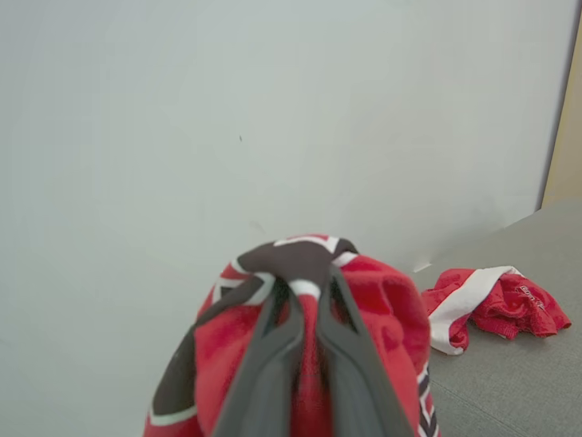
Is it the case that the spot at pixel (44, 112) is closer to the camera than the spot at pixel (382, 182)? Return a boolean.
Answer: true
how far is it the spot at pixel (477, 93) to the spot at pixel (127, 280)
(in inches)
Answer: 41
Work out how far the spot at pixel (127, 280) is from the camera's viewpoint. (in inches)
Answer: 24
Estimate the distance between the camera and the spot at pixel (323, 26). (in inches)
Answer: 29
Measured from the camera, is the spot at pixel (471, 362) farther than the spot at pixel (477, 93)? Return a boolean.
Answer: false
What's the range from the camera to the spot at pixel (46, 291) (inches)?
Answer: 22
